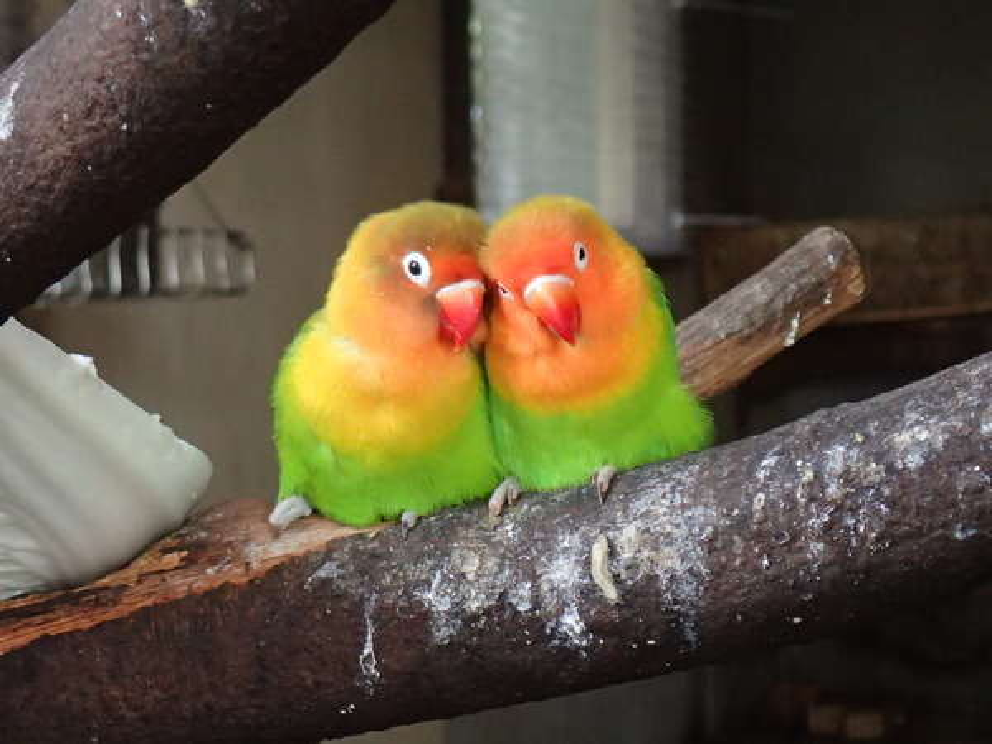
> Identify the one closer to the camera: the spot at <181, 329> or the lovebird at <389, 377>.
lovebird at <389, 377>
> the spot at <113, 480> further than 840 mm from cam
no
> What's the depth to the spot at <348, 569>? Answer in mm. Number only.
527
